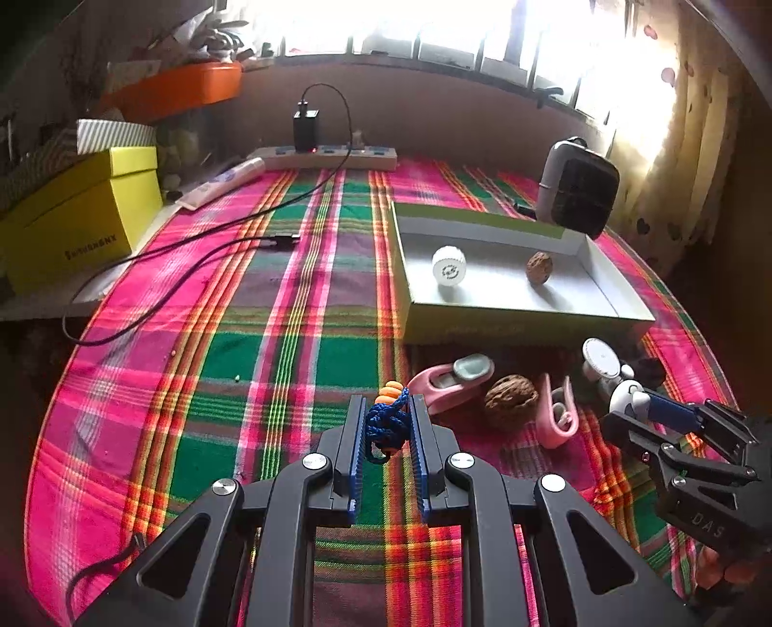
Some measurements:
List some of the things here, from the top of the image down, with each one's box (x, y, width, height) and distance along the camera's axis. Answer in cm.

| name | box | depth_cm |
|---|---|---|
| black power adapter | [293, 98, 26, 54] | 37.4 |
| white power strip | [248, 145, 149, 26] | 42.3 |
| white tube | [177, 157, 89, 53] | 34.8 |
| white bottle cap | [432, 246, 34, 40] | 21.9 |
| brown walnut | [525, 252, 28, 33] | 23.7 |
| white bottle cap | [582, 338, 38, 44] | 15.7 |
| pink plastic clip | [407, 364, 87, 52] | 14.5 |
| pink plastic clip | [535, 373, 44, 76] | 15.2 |
| brown walnut | [484, 375, 55, 56] | 14.2 |

